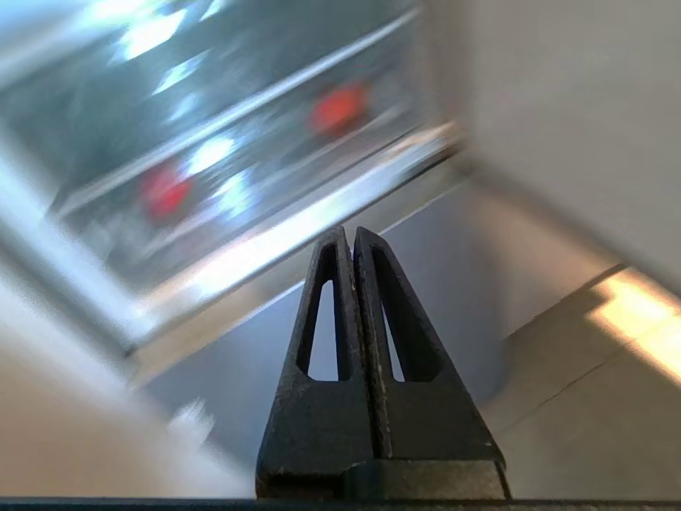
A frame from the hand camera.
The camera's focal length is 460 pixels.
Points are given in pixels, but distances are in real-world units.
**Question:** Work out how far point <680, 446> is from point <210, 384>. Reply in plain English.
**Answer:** Point <680, 446> and point <210, 384> are 105.8 centimeters apart.

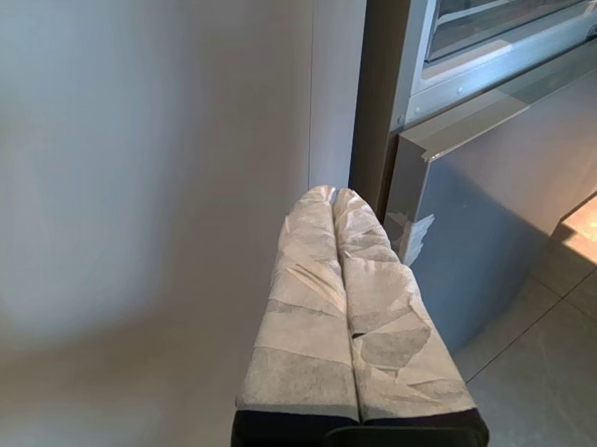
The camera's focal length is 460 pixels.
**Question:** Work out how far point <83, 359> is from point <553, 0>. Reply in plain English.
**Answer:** Point <83, 359> and point <553, 0> are 81.3 centimeters apart.

